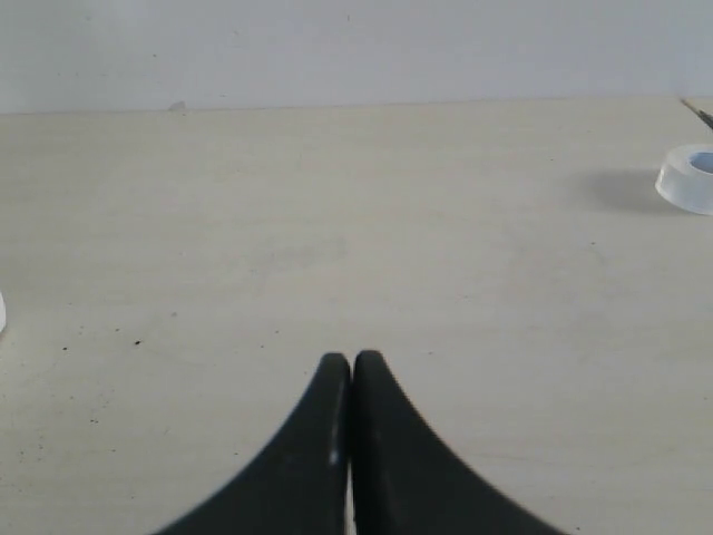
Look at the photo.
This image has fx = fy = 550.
Check if the spot at pixel [554, 48] is closer to camera than the spot at pixel [476, 504]. (yes/no) -> No.
Depth estimate for the spot at pixel [364, 478], please. -> Approx. 88 millimeters.
What depth would a depth sensor at the camera report for the spot at pixel [163, 386]? -> Approx. 334 millimeters.
